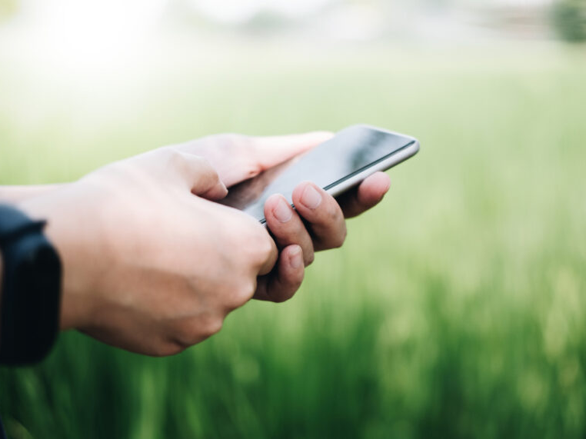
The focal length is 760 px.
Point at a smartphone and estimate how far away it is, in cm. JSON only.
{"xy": [326, 166], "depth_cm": 41.6}
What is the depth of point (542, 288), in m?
0.61
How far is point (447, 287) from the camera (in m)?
0.61
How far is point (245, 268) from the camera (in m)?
0.35
